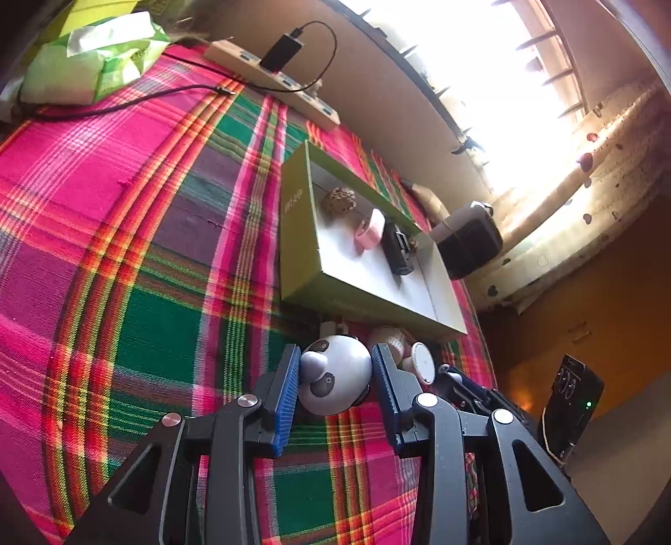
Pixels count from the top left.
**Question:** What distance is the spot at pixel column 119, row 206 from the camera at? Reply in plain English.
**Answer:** Depth: 95 mm.

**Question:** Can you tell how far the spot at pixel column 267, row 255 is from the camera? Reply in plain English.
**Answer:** Looks like 160 mm.

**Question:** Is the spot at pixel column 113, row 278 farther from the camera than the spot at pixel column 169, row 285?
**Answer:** no

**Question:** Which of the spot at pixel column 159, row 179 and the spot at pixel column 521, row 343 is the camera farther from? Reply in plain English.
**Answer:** The spot at pixel column 521, row 343 lies farther out.

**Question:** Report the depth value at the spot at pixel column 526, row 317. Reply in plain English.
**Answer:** The depth is 927 mm.

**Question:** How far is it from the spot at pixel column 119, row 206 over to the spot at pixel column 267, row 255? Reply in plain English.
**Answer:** Looks like 98 mm.

